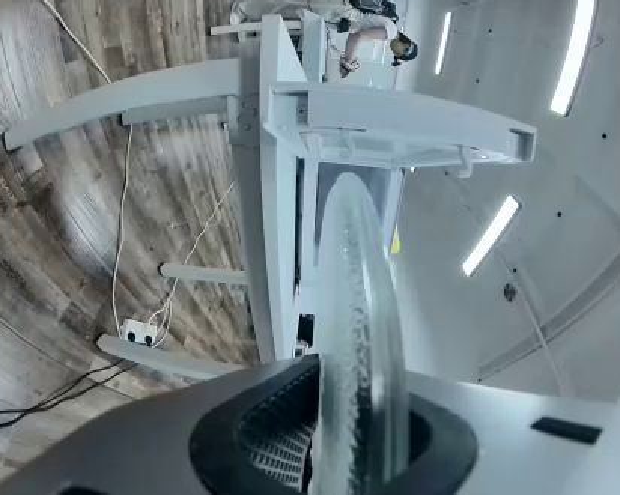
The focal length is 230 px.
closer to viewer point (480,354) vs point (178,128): point (178,128)
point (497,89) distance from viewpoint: 2.85 m
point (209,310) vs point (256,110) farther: point (209,310)
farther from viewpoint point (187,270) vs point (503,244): point (503,244)
